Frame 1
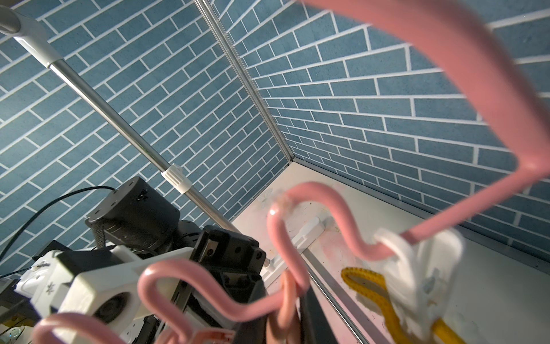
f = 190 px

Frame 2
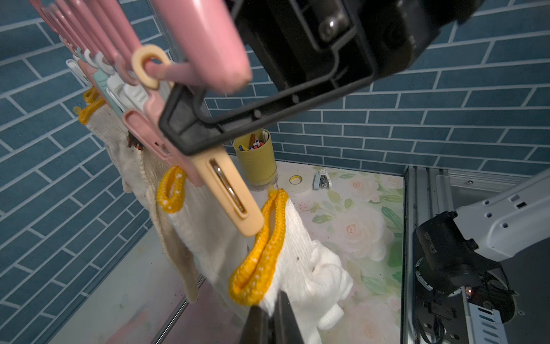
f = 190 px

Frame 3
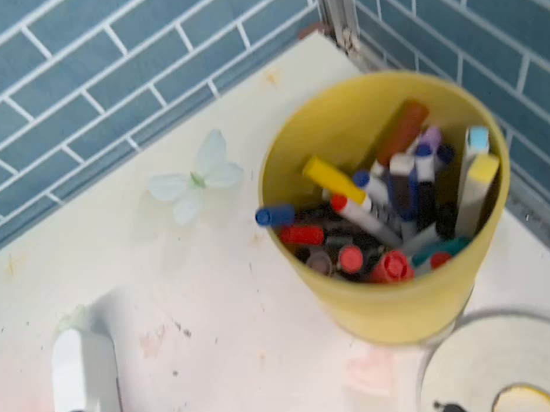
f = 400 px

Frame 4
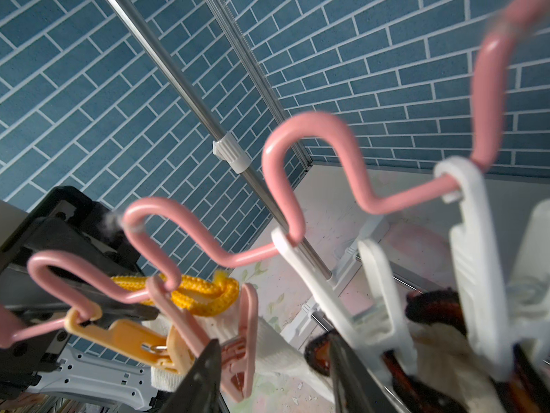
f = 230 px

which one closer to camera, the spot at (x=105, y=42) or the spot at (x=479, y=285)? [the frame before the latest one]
the spot at (x=479, y=285)
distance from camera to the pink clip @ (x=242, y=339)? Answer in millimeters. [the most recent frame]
~106 millimetres
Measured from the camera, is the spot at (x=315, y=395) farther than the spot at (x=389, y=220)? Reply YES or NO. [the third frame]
YES
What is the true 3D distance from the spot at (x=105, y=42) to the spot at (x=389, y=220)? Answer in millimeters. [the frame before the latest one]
~348 millimetres
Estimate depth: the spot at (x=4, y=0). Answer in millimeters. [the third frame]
~345 millimetres
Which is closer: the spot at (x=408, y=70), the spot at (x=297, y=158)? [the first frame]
the spot at (x=408, y=70)
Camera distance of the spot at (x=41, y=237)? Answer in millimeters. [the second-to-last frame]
~475 millimetres
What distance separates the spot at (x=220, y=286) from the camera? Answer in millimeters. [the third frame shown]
~366 millimetres
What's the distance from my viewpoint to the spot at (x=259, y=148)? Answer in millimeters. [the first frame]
~906 millimetres
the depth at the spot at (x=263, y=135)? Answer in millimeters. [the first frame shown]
~899 millimetres
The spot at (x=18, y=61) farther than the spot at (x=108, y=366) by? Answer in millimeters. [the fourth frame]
~64 millimetres
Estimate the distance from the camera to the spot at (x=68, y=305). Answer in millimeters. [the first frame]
~97 millimetres
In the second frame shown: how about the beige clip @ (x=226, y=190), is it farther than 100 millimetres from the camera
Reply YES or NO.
NO
